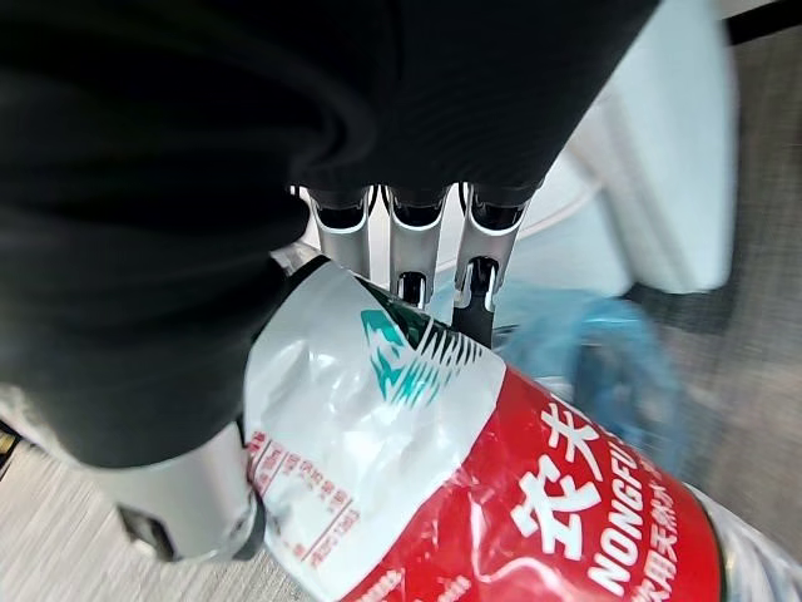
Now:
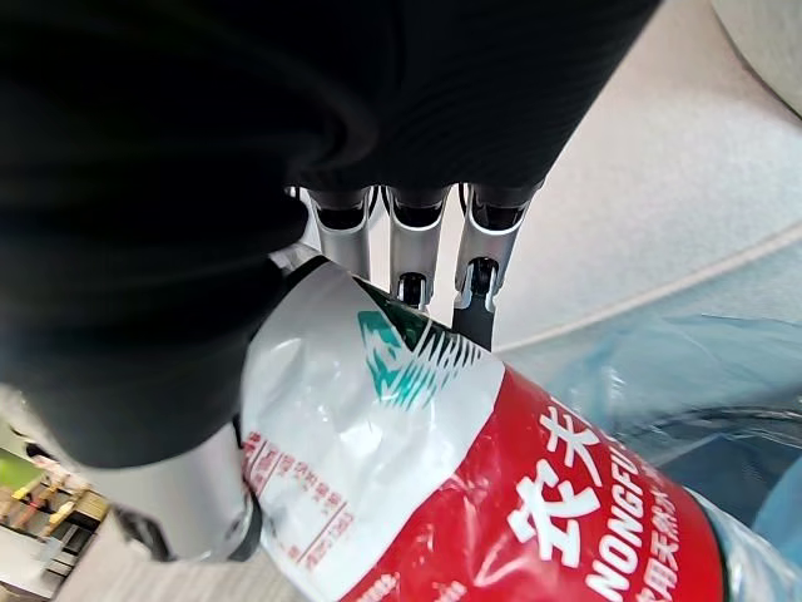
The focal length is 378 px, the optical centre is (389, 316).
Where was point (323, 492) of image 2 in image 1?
moved
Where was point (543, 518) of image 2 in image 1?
moved
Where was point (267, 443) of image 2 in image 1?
moved
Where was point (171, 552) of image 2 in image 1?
on the gripper
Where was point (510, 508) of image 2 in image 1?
moved
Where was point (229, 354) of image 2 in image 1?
on the gripper
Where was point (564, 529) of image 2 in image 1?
moved
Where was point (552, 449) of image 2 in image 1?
on the gripper
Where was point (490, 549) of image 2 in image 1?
moved
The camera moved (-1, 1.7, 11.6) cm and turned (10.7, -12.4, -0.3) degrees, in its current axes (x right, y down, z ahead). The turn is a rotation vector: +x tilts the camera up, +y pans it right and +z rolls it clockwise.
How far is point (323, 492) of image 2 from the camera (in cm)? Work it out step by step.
Same point in image 1: it moved, so can't triangulate
Depth ≈ 7.3 cm
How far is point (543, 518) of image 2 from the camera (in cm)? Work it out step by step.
Same point in image 1: it moved, so can't triangulate
Depth ≈ 7.3 cm
